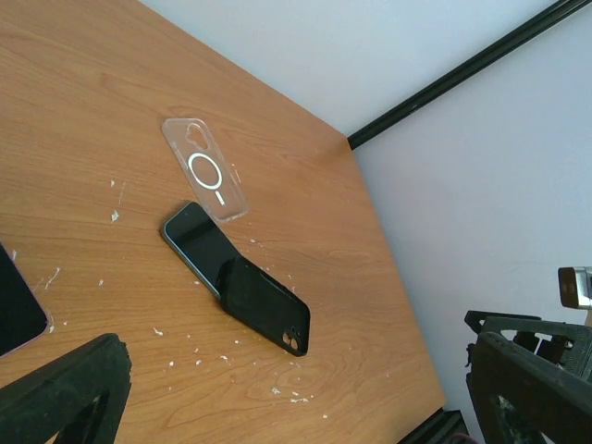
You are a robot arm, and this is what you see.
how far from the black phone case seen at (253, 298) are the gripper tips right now Around 351 millimeters, I'd say.
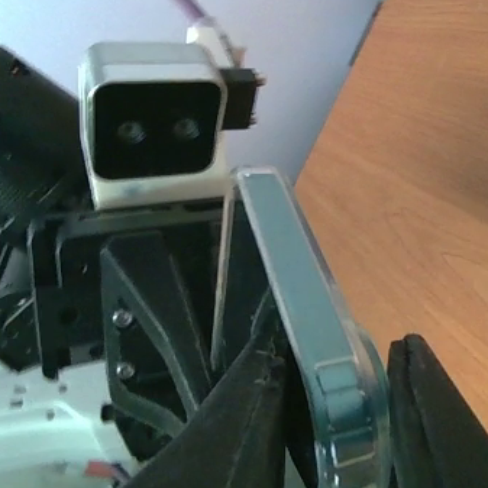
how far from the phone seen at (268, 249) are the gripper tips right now Around 22 millimeters, I'd say.
